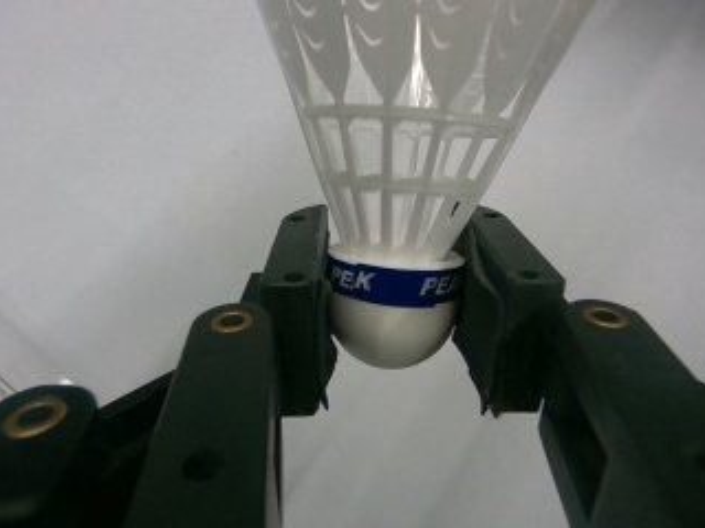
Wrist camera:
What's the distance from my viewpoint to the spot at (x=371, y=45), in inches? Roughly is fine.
3 in
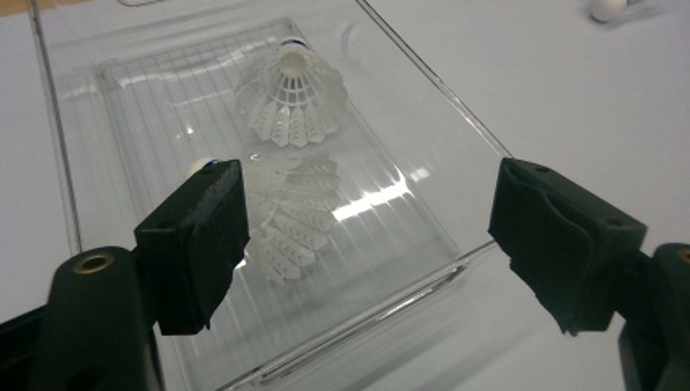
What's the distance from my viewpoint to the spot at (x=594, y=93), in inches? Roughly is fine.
11 in
